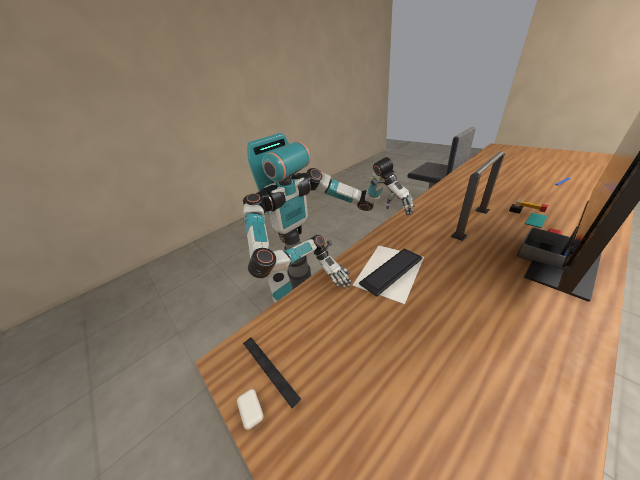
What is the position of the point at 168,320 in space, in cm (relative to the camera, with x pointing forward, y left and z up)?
(210.0, 134.2, -71.3)

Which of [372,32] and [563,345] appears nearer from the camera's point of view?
[563,345]

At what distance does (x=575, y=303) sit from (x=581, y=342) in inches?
7.88

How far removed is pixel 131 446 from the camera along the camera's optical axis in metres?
1.38

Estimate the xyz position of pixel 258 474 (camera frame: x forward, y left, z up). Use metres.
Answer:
(0.667, 0.173, -0.659)

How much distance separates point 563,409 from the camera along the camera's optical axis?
705 mm

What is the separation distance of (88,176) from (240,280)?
1716 millimetres

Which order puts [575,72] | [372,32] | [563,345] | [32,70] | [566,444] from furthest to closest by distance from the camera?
[372,32]
[575,72]
[32,70]
[563,345]
[566,444]

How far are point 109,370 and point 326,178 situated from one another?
213.4 cm

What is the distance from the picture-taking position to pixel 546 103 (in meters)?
2.96

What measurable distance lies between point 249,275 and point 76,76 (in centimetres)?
221.5

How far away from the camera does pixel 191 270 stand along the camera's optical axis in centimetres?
263.7

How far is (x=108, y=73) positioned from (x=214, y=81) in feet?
3.08

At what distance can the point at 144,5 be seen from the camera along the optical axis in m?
2.09

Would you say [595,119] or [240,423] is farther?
[595,119]

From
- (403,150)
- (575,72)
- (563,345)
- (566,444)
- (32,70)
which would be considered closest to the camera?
(566,444)

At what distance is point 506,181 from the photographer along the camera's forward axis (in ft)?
6.26

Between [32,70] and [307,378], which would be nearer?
[307,378]

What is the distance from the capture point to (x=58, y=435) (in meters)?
1.47

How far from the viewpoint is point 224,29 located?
254.6cm

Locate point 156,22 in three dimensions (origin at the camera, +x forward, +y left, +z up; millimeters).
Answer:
(2180, 1503, 2000)

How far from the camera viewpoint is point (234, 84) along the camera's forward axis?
9.193 feet

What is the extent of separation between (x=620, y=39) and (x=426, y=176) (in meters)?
2.25
